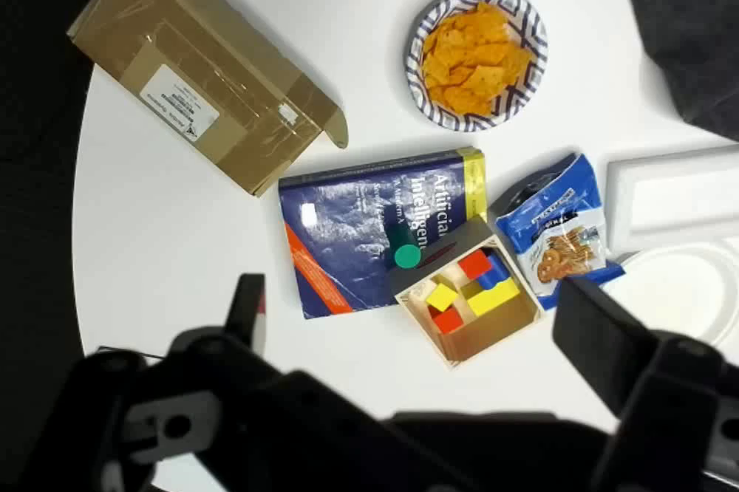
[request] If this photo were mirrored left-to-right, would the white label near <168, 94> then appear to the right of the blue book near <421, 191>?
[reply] Yes.
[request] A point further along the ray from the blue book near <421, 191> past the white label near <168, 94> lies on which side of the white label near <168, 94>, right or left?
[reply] Left.
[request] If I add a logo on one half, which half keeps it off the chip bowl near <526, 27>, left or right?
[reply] Left.
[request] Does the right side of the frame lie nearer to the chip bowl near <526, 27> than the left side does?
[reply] Yes.
